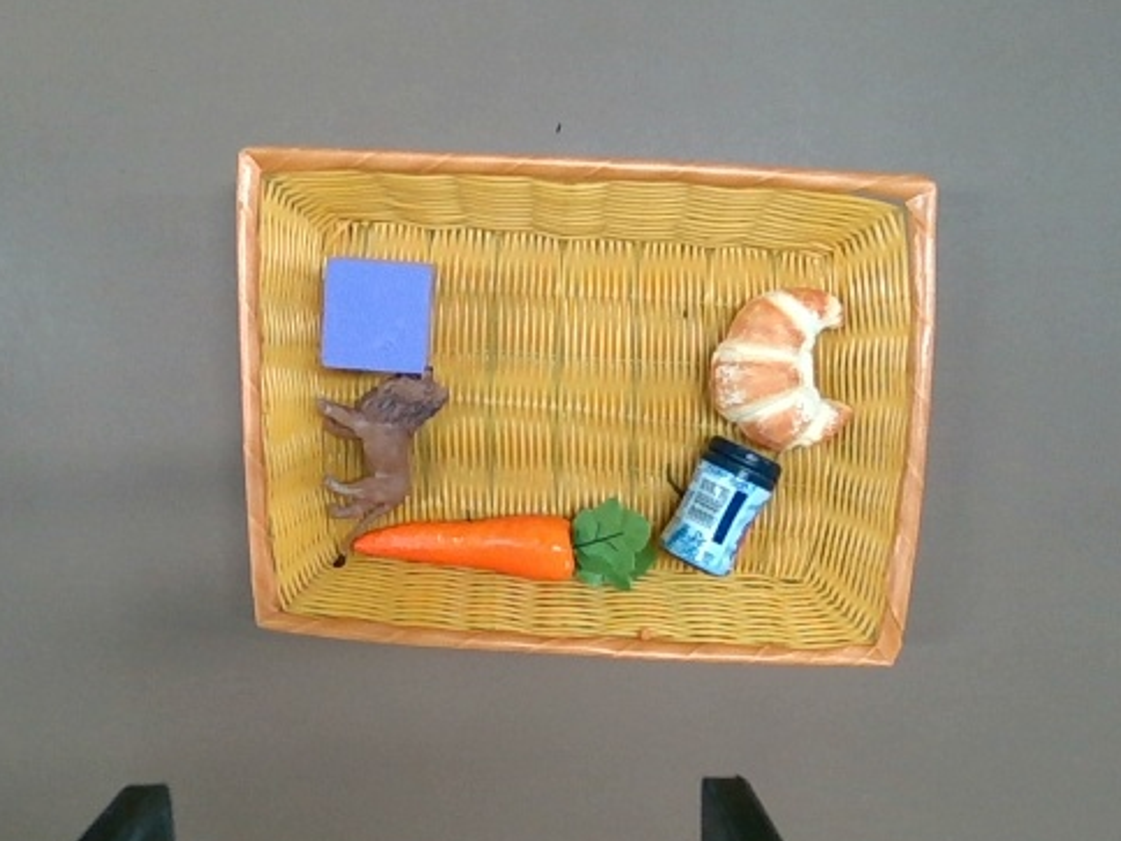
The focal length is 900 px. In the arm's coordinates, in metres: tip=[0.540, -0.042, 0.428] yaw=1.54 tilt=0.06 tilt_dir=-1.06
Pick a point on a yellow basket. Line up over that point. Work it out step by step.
Yellow basket: pixel (596, 279)
Spot straight below the gripper: (512, 462)
Error right in the picture ~ 0.053 m
Error up in the picture ~ 0.116 m
Picture right, in the arm's axes = (cos(yaw), sin(yaw)) = (cos(1.54), sin(1.54)) = (0.031, 1.000)
Picture up, in the arm's axes = (-sin(yaw), cos(yaw)) = (-1.000, 0.031)
Move = error right * picture right + error up * picture up = 0.053 * (0.031, 1.000) + 0.116 * (-1.000, 0.031) = (-0.114, 0.057) m
Target = tip + move = (0.540, -0.042) + (-0.114, 0.057) = (0.426, 0.015) m
Distance to move = sqrt((-0.114)**2 + 0.057**2) = 0.127 m
Lined up before the move (within 0.02 m)? 0.127 >= 0.02, so no
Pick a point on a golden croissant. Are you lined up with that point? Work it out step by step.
Golden croissant: pixel (765, 392)
Spot straight below the gripper: (512, 462)
Error right in the picture ~ 0.150 m
Error up in the picture ~ 0.047 m
Picture right, in the arm's axes = (cos(yaw), sin(yaw)) = (cos(1.54), sin(1.54)) = (0.031, 1.000)
Picture up, in the arm's axes = (-sin(yaw), cos(yaw)) = (-1.000, 0.031)
Move = error right * picture right + error up * picture up = 0.150 * (0.031, 1.000) + 0.047 * (-1.000, 0.031) = (-0.042, 0.151) m
Target = tip + move = (0.540, -0.042) + (-0.042, 0.151) = (0.498, 0.109) m
Distance to move = sqrt((-0.042)**2 + 0.151**2) = 0.157 m
Lined up (within 0.02 m)? 0.157 >= 0.02, so no
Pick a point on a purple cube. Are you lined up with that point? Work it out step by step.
Purple cube: pixel (381, 302)
Spot straight below the gripper: (512, 462)
Error right in the picture ~ -0.071 m
Error up in the picture ~ 0.101 m
Picture right, in the arm's axes = (cos(yaw), sin(yaw)) = (cos(1.54), sin(1.54)) = (0.031, 1.000)
Picture up, in the arm's axes = (-sin(yaw), cos(yaw)) = (-1.000, 0.031)
Move = error right * picture right + error up * picture up = -0.071 * (0.031, 1.000) + 0.101 * (-1.000, 0.031) = (-0.103, -0.068) m
Target = tip + move = (0.540, -0.042) + (-0.103, -0.068) = (0.437, -0.110) m
Distance to move = sqrt((-0.103)**2 + (-0.068)**2) = 0.123 m
Lined up (within 0.02 m)? 0.123 >= 0.02, so no
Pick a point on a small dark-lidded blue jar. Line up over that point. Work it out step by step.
Small dark-lidded blue jar: pixel (735, 480)
Spot straight below the gripper: (512, 462)
Error right in the picture ~ 0.134 m
Error up in the picture ~ -0.006 m
Picture right, in the arm's axes = (cos(yaw), sin(yaw)) = (cos(1.54), sin(1.54)) = (0.031, 1.000)
Picture up, in the arm's axes = (-sin(yaw), cos(yaw)) = (-1.000, 0.031)
Move = error right * picture right + error up * picture up = 0.134 * (0.031, 1.000) + (-0.006) * (-1.000, 0.031) = (0.010, 0.134) m
Target = tip + move = (0.540, -0.042) + (0.010, 0.134) = (0.550, 0.092) m
Distance to move = sqrt(0.010**2 + 0.134**2) = 0.134 m
Lined up before the move (within 0.02 m)? 0.134 >= 0.02, so no
